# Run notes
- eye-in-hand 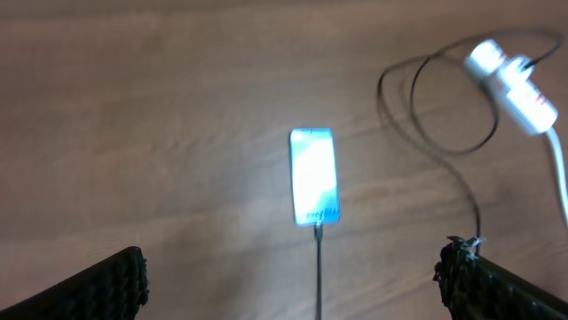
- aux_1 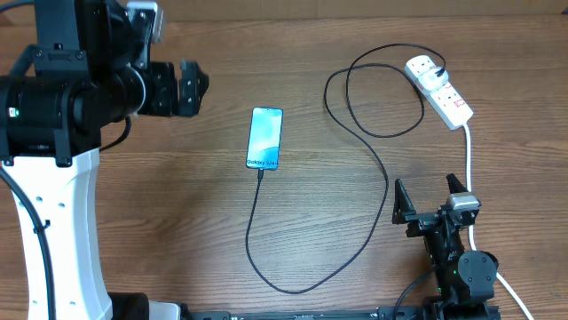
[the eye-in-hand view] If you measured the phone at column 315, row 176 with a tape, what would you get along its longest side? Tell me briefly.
Approximately 16.2cm.
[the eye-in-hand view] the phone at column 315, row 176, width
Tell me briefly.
Around 7.7cm across.
